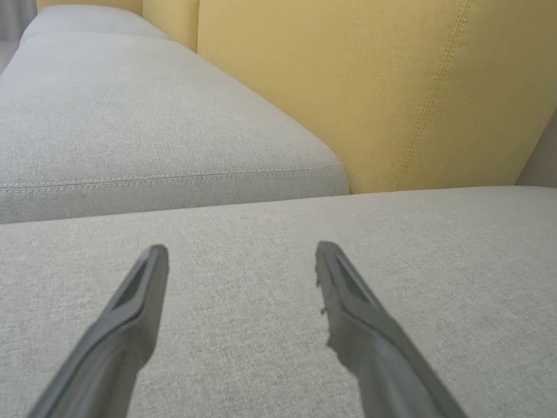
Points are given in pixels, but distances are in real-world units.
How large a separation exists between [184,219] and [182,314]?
0.117m

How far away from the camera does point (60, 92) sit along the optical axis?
576 millimetres

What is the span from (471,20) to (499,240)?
0.307 meters

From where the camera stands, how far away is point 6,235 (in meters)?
0.253

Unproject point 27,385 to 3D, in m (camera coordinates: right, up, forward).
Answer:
(-0.111, -0.078, 0.150)

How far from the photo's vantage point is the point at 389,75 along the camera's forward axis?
1.885 ft

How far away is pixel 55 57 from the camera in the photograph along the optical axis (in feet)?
2.671

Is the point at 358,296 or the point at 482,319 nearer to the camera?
the point at 358,296

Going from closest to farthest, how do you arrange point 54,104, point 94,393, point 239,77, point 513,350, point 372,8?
point 94,393 < point 513,350 < point 54,104 < point 372,8 < point 239,77

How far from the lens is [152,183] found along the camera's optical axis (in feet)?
1.462

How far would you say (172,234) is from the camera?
282 mm

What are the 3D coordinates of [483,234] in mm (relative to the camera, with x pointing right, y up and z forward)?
(184, -23, 355)

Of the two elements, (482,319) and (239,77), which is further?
(239,77)

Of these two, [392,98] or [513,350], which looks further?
[392,98]

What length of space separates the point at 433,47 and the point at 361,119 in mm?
148

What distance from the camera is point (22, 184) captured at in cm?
38.7

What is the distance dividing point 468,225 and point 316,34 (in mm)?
510

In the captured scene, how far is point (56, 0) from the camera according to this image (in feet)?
7.053

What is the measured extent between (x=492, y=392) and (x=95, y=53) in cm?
100.3

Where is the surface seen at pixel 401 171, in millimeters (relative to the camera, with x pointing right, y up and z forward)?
(186, 57, 595)

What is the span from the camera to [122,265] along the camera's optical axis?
23.6 cm

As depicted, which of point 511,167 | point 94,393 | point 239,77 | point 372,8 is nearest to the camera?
point 94,393

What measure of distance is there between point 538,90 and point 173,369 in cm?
64.9
